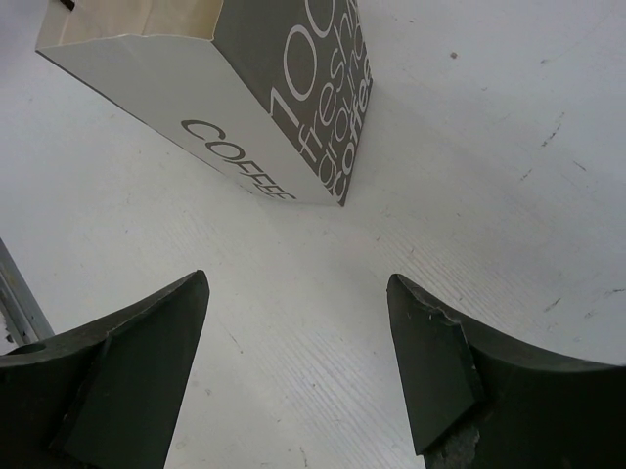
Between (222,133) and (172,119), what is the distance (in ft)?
0.093

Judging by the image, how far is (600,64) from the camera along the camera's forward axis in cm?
30.8

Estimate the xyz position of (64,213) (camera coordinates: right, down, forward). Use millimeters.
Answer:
(-287, -31, 436)

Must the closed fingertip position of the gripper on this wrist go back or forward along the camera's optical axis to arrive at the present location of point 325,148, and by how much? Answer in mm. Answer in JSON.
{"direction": "forward", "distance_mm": 122}

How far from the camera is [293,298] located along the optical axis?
342mm

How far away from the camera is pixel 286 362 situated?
1.090 feet

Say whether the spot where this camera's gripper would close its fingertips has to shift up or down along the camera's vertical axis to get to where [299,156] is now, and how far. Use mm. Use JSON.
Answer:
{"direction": "up", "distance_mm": 69}

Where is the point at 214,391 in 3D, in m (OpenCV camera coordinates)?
(-0.089, 0.137, 0.345)

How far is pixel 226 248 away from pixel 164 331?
0.878 feet

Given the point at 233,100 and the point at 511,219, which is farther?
the point at 511,219

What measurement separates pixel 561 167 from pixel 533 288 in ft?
0.328

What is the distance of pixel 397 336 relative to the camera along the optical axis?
5.29 inches

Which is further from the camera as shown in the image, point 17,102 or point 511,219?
point 17,102

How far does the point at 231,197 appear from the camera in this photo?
0.379m

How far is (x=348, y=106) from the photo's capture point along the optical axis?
11.78 inches

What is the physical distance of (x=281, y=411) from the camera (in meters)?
0.325

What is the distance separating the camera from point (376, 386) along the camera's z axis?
1.012 feet

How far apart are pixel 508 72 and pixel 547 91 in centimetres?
3.6

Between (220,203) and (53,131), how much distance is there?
0.263 metres

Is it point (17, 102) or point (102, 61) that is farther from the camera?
point (17, 102)

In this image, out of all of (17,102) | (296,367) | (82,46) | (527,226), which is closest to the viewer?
(82,46)

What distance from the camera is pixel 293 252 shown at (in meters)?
0.350

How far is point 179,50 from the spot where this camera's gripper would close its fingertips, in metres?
0.104

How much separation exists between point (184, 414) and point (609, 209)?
1.292ft

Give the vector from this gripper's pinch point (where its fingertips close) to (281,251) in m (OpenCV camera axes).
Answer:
(-0.023, -0.006, 0.204)

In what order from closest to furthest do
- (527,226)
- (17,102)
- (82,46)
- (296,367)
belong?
(82,46)
(527,226)
(296,367)
(17,102)

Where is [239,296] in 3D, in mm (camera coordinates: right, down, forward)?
(-69, 52, 356)
